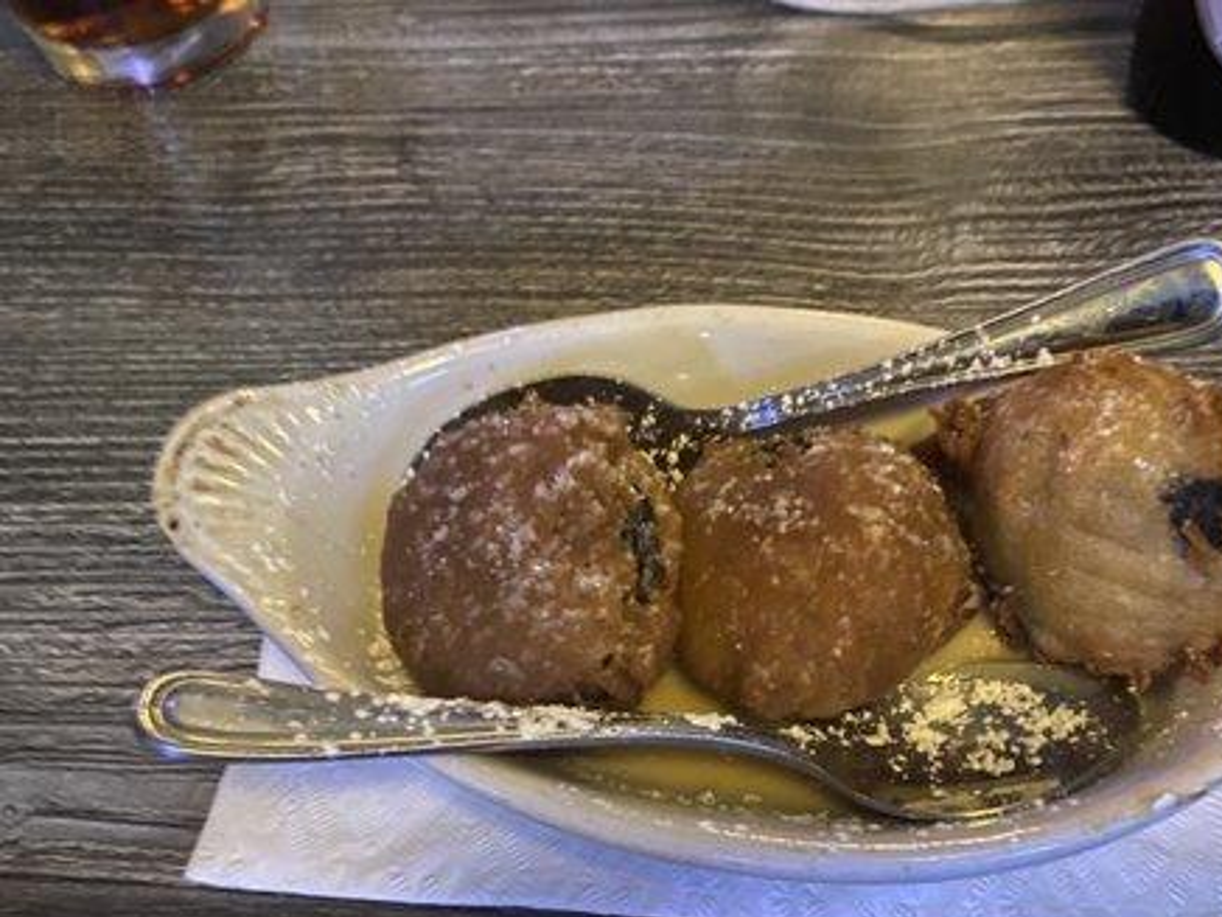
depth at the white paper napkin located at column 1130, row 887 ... 37.2 centimetres.
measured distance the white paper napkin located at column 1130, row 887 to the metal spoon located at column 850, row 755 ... 5.4 centimetres.
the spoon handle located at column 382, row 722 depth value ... 35.1 centimetres.
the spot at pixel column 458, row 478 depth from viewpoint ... 38.5 centimetres.
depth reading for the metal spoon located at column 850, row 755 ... 37.4 centimetres.
